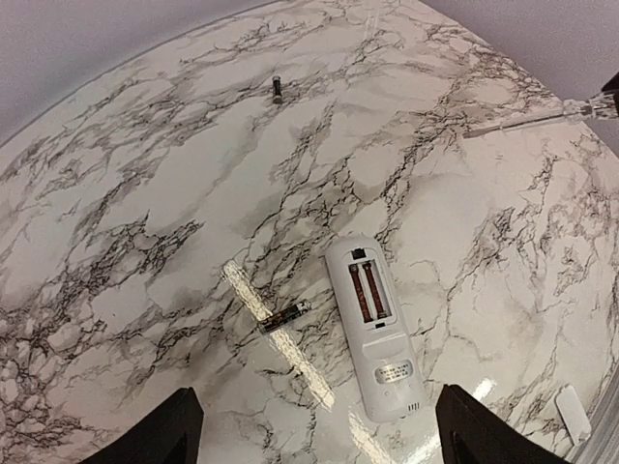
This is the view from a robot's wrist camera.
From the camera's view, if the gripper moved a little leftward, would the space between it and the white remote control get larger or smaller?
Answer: larger
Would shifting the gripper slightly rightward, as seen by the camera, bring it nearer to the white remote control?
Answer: yes
